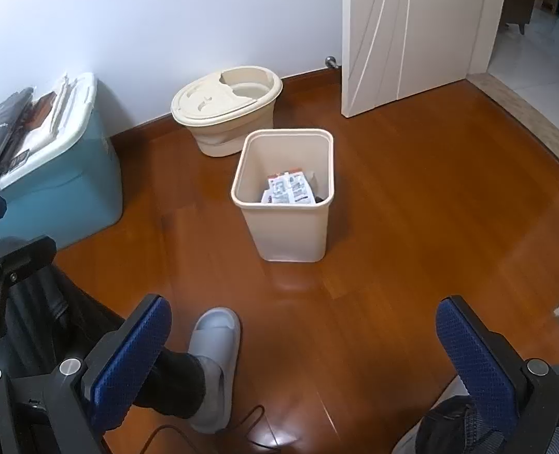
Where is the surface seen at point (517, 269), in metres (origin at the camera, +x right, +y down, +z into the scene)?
(0.650, 0.130, 0.697)

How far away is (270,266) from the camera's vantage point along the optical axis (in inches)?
31.60

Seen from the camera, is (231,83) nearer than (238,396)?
No

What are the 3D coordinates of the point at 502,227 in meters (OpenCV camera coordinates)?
(0.657, 0.012, 0.781)

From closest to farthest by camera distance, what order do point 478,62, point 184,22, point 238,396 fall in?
point 238,396
point 184,22
point 478,62

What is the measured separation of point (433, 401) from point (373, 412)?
0.14 m

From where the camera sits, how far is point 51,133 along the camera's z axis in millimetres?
634

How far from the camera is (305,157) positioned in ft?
2.52

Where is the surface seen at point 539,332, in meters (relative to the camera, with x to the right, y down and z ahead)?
(0.656, 0.289, 0.585)

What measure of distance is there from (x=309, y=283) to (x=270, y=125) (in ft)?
1.94

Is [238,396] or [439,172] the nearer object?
[238,396]

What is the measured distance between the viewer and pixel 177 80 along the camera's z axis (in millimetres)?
1033

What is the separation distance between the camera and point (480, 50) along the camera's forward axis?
45.29 inches

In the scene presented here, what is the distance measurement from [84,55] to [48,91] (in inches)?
6.90

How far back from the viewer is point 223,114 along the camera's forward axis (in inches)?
34.88

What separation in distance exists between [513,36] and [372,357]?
260.2 cm

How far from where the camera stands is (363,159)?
990mm

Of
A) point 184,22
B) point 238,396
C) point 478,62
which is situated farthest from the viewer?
point 478,62

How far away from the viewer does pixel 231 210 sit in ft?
3.02

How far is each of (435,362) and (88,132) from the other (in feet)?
3.48

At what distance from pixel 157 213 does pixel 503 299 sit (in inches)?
40.07

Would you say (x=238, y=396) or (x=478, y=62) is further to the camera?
(x=478, y=62)

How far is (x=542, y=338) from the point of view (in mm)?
575
